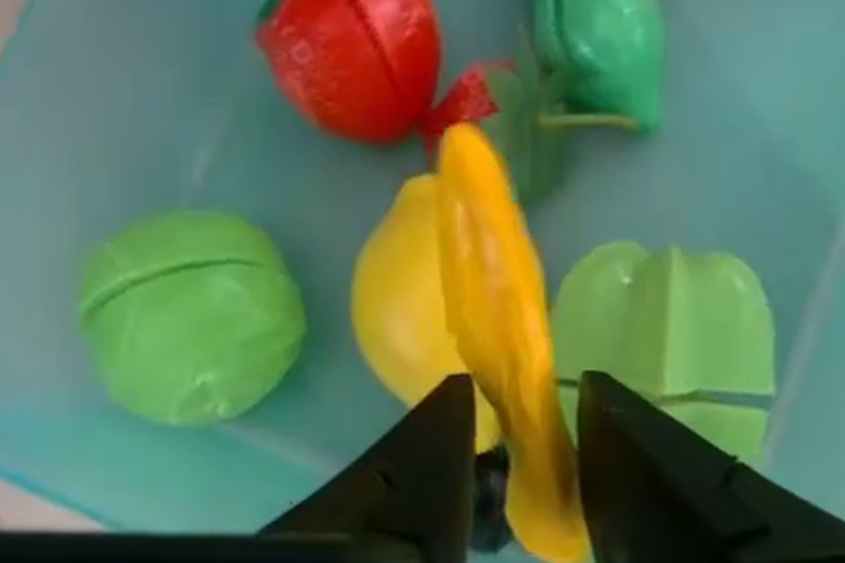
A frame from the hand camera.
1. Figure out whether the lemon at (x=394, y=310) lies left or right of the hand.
Left
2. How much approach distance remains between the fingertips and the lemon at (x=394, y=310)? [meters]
0.037 m
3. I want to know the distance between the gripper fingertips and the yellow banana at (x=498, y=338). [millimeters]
17 mm
